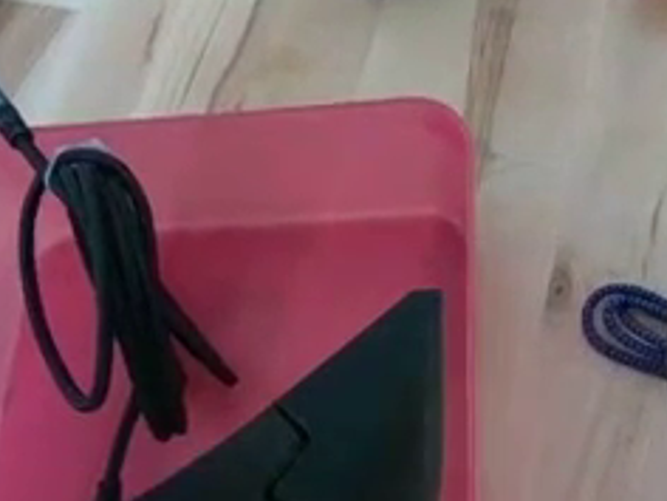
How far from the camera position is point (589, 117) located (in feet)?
1.057

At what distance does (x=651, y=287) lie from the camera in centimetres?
29.5

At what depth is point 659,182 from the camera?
307 mm

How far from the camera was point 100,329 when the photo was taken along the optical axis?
270 millimetres

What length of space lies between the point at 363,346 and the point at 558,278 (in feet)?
0.750

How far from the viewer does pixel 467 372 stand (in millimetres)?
300

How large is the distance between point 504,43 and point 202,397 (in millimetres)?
169

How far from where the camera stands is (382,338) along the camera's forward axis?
0.297 feet

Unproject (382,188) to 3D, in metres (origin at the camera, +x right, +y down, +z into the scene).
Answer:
(0.018, -0.022, 0.320)

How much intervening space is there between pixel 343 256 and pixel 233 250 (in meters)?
0.041

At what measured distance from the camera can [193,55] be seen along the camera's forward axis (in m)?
0.379

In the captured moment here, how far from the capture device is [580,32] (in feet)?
1.100

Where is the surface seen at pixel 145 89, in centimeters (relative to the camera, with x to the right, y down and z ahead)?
(-7.4, -6.6, 38.0)

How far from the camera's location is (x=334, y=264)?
32.7 centimetres

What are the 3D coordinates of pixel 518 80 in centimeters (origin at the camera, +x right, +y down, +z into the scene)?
(7.0, -6.4, 33.6)

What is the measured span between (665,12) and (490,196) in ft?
0.327

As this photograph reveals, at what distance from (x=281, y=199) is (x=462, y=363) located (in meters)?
0.086
